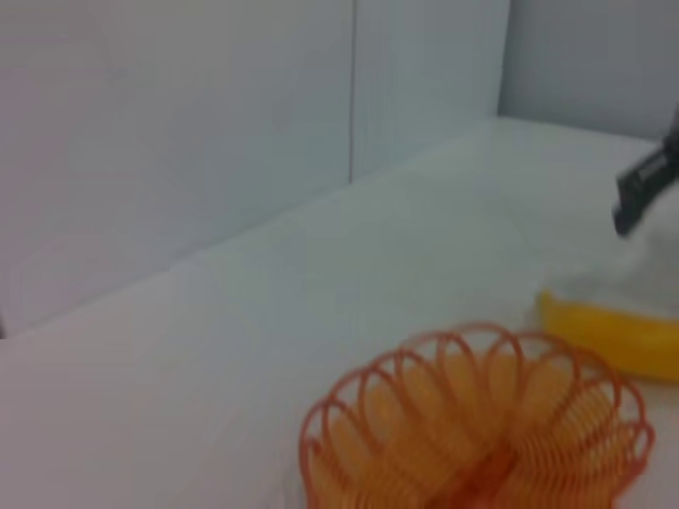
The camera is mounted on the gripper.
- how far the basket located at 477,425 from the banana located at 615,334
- 11.4 centimeters
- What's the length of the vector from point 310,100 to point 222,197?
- 12.2 centimeters
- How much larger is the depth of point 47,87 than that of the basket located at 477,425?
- 5.3 centimeters
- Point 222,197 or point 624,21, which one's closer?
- Point 222,197
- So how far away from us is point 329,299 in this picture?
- 46.8 centimeters
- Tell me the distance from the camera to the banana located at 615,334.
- 38.8 centimeters
